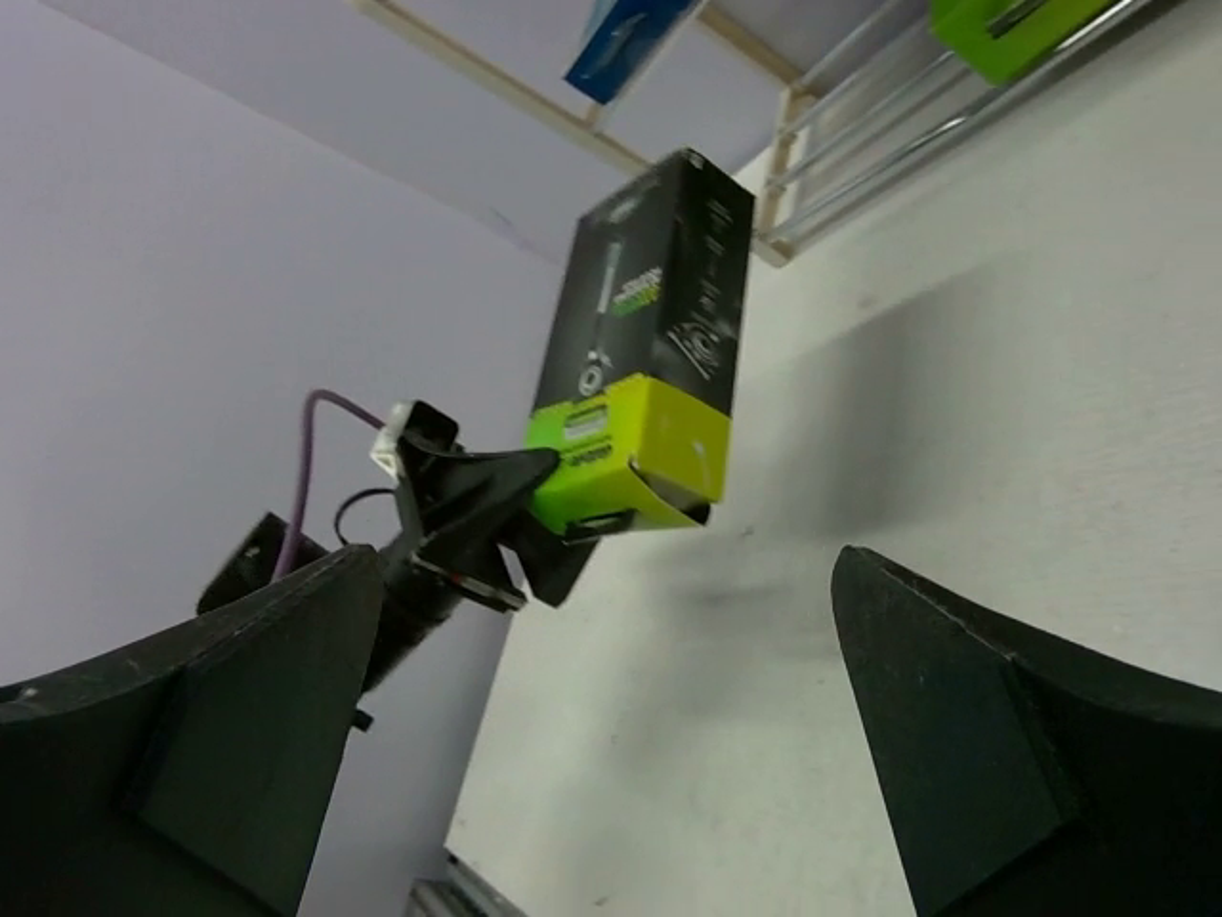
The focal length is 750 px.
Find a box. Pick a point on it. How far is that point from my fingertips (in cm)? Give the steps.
Where the fingertips would meet: at (592, 550), depth ≈ 14.9 cm
Box: at (634, 400), depth ≈ 34.7 cm
Ahead = object depth - fingertip depth = 34.7 - 14.9 = 19.8 cm
Right of the fingertips ≈ 1.6 cm
Down from the fingertips ≈ -4.4 cm
Straight-line distance = √(ahead² + right² + down²) = √(19.8² + 1.6² + (-4.4)²) = 20.3 cm
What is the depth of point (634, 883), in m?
0.47
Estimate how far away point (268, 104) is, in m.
0.85
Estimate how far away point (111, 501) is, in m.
0.71
